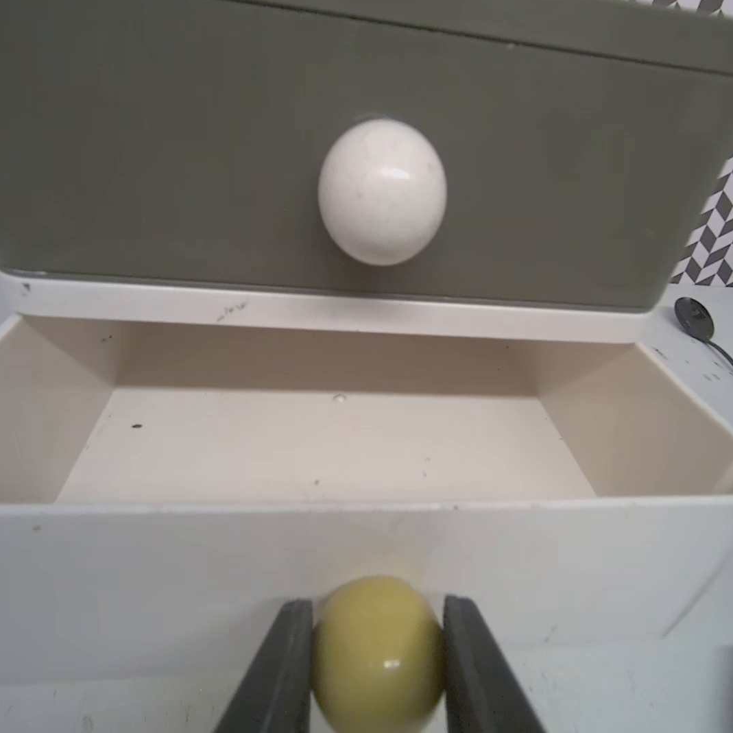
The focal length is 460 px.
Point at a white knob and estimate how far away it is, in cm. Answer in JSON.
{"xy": [382, 171], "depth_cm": 10.0}
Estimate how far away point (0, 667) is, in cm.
10.9
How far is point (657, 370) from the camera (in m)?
0.15
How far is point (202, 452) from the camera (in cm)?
16.6
